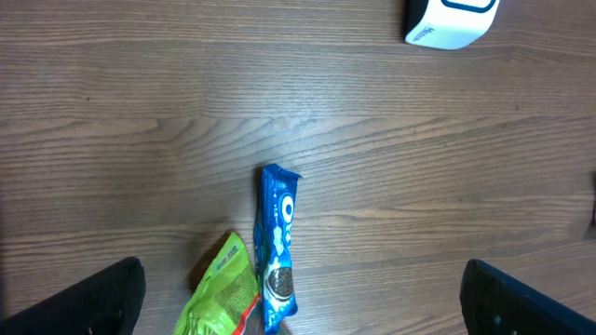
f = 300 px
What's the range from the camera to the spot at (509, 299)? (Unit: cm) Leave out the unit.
6.7
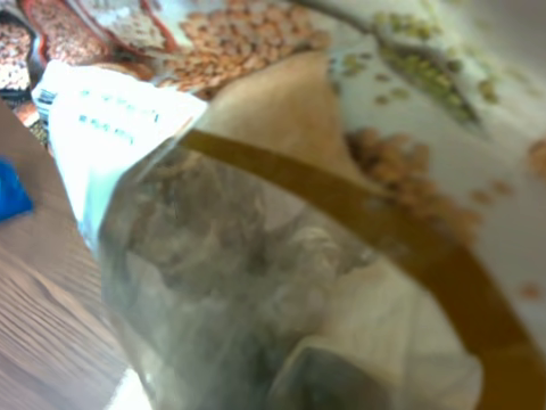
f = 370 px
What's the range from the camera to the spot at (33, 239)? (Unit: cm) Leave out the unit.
40.4
